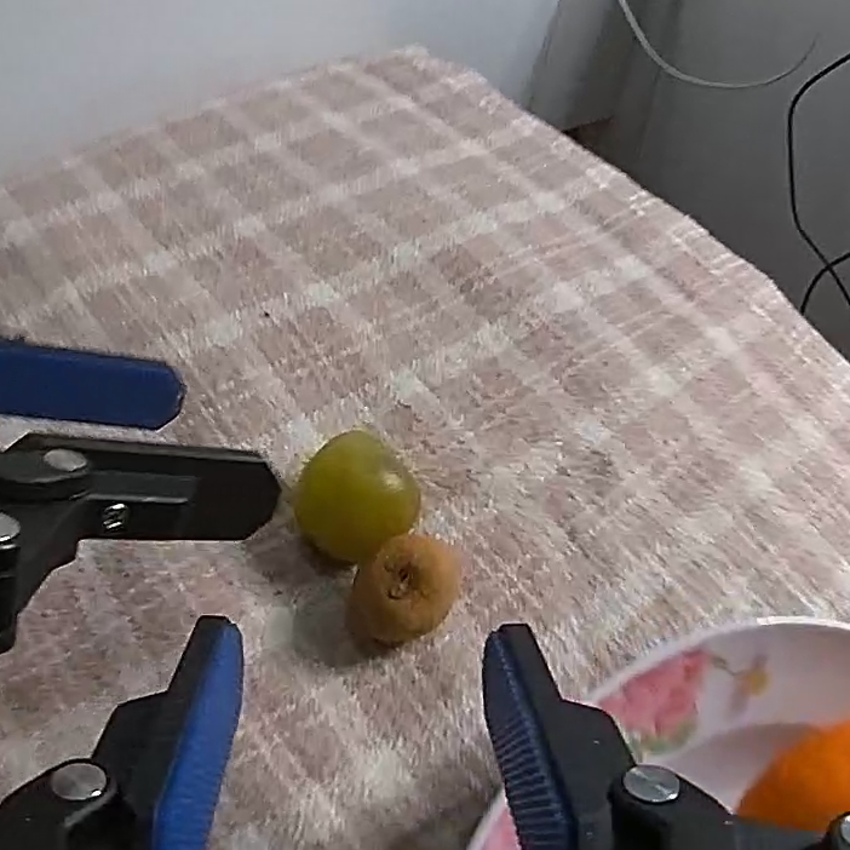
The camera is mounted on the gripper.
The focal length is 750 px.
The green fruit located at (x=360, y=499): how wide? (Unit: meters) No need to be exact. Return JSON. -> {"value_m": 0.03}
Which one's further back, the flowered white plate or the green fruit located at (x=360, y=499)? Return JSON. -> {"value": "green fruit"}
Is the brown fruit located at (x=407, y=586) more than 0.05 metres wide, edge to edge? Return JSON. -> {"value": false}
